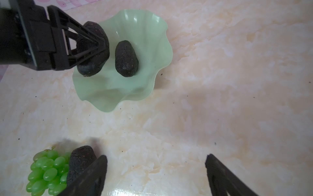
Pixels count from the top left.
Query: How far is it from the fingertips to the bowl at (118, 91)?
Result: 20 centimetres
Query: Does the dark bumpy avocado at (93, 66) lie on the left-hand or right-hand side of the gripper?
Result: Left
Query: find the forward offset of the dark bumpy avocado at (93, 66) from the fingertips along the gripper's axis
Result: 13 centimetres
